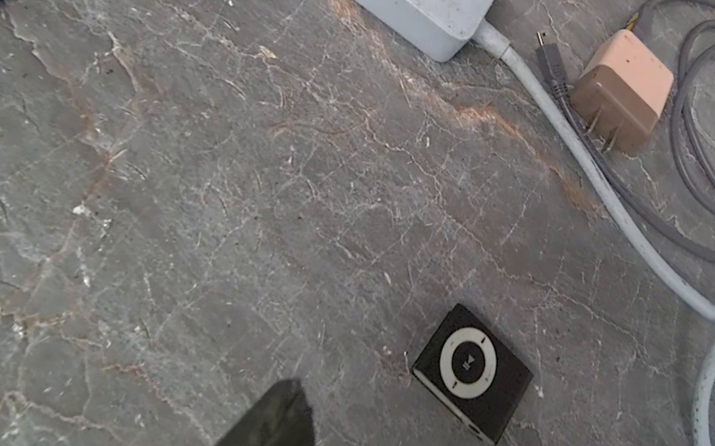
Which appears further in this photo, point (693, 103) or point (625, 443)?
point (693, 103)

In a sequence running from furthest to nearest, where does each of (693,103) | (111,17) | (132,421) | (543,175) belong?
(693,103)
(543,175)
(111,17)
(132,421)

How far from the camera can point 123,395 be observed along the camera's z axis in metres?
0.206

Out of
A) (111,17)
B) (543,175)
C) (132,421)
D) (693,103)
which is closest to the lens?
(132,421)

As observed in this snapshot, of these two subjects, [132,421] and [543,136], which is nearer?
[132,421]

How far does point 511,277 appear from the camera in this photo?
242 mm

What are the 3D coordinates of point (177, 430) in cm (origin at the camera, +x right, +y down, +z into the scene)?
(-5.1, 5.7, 20.8)

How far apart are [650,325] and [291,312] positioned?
165 millimetres

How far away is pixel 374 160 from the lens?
0.238 meters

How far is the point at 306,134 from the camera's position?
0.233 metres

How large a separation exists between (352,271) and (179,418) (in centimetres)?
6.6

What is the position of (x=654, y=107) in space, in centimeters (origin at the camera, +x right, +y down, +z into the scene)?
(14.6, -5.1, 24.7)

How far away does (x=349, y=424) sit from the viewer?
0.716 ft

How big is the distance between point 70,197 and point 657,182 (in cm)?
25.4

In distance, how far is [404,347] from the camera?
0.227 m

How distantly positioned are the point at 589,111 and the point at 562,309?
91 mm

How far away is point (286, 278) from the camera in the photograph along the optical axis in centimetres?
22.2

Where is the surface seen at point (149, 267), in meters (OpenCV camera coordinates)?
(-0.064, 0.011, 0.214)

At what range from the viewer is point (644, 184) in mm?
269

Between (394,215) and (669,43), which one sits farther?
(669,43)

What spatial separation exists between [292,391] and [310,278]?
123 mm

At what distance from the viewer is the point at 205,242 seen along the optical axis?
21.8 centimetres

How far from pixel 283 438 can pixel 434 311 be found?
0.142 m
